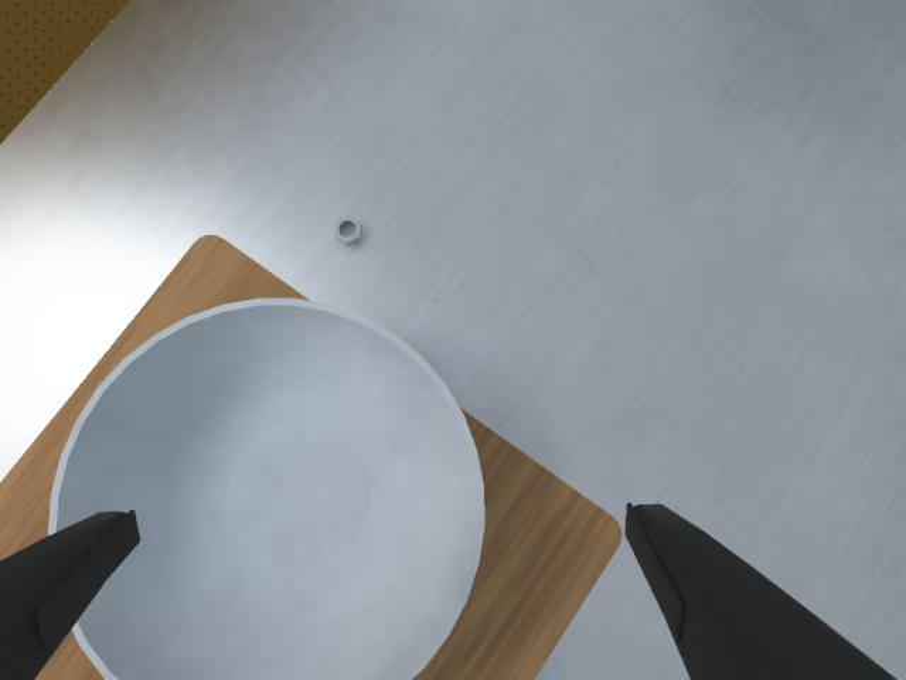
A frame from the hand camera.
The nut near (343, 224) — how much sideways and how much up or down to line up? Left: 4.0 cm; up: 5.2 cm.
Pixel (704, 258) — how much sideways and how much up or down to line up? Right: 14.7 cm; up: 3.4 cm.
Estimate depth: the bowl near (275, 500). 27.2 cm.
With 24 cm more along my pointing direction, would I still be short of the nut near (343, 224)? True or false? False.
From the wrist camera, does the bowl near (275, 500) show up left or right of the gripper? Left.
what's the forward distance to pixel (211, 488) from the fingertips along the gripper's pointing direction 12.9 cm.
Compute the lateral displacement of pixel (884, 427) from the center of the fingertips. Right: 23.5 cm.
How far is it, along the gripper's heading, from the fingertips to pixel (884, 427)? 15.7 cm.
